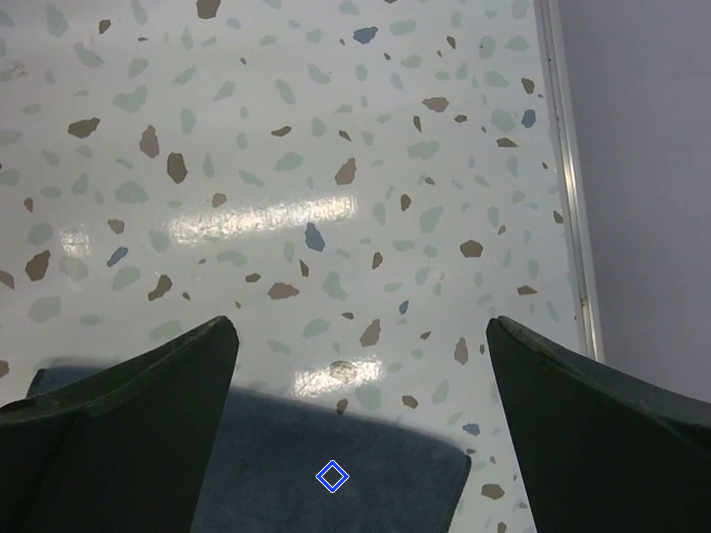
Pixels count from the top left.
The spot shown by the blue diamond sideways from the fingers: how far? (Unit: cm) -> left: 2
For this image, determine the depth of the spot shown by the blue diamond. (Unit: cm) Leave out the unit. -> 31
